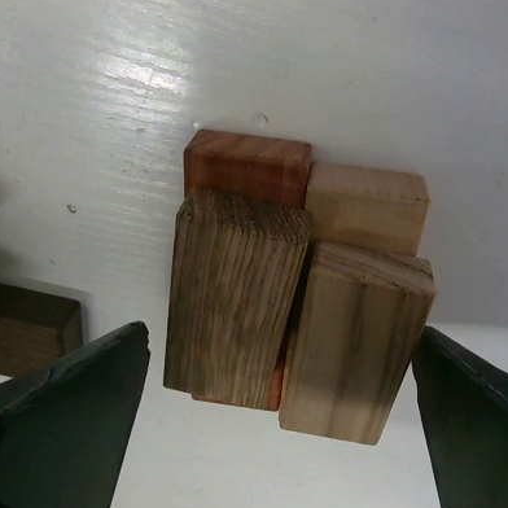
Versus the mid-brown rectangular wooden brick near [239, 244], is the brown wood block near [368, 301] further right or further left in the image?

Right.

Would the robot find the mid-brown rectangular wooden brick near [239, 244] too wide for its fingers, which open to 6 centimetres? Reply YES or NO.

NO.

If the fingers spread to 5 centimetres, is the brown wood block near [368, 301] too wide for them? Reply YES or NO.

NO.

